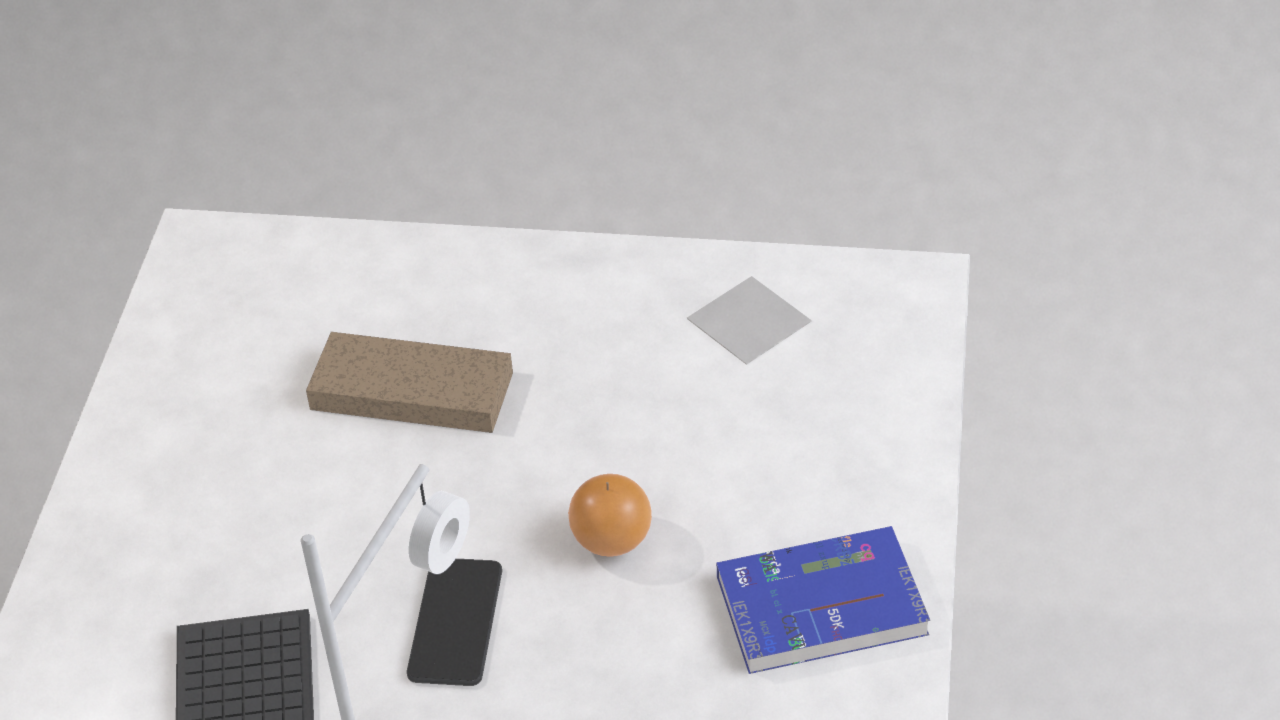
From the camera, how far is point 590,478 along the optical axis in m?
2.339

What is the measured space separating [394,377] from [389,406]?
0.115 feet

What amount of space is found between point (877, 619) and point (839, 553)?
8.9cm

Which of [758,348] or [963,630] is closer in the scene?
[758,348]

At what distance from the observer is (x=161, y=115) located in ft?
14.225

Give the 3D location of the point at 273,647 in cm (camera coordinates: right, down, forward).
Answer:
(-35.7, 28.0, 226.9)

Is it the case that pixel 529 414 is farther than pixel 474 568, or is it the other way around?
pixel 529 414

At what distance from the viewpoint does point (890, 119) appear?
4.237m

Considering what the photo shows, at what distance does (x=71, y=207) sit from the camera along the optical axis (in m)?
4.164

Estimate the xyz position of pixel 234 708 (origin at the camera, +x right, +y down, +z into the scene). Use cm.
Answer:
(-38.6, 33.1, 221.6)

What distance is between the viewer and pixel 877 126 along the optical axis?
4.224m

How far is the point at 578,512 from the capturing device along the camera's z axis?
2.309 meters

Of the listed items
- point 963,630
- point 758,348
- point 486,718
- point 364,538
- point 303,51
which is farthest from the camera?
point 303,51

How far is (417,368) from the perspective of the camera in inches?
98.52

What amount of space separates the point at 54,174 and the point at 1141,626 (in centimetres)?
210.5

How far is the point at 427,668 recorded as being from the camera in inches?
88.59

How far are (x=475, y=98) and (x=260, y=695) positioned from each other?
2.254 m

